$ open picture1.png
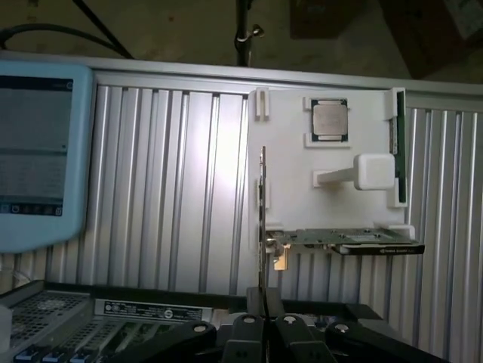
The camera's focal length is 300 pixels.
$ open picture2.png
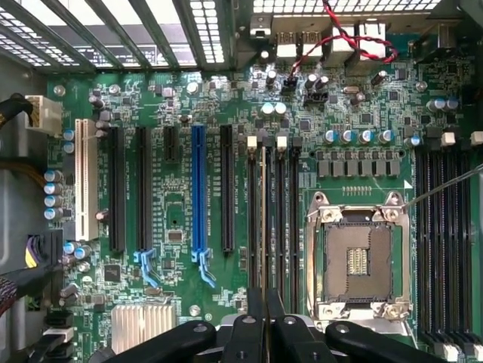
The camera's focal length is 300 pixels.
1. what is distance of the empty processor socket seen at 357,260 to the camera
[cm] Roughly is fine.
22 cm.
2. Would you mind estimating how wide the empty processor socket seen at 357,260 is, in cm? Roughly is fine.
5 cm.
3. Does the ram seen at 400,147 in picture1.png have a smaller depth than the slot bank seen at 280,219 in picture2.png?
No.
